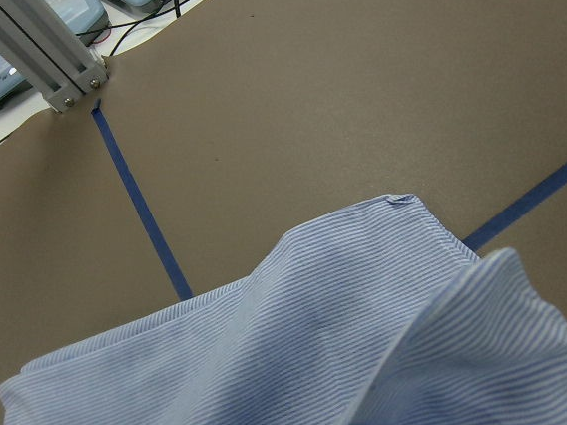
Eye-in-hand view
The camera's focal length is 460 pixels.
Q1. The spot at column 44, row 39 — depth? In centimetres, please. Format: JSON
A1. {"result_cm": 43.3}

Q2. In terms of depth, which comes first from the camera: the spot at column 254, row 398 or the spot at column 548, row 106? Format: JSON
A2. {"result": "spot at column 254, row 398"}

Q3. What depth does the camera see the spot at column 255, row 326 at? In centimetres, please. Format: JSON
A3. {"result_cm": 25.9}

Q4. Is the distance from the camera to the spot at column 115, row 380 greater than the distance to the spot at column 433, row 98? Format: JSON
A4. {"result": false}

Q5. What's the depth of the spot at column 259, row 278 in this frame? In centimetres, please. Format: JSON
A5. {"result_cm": 29.9}

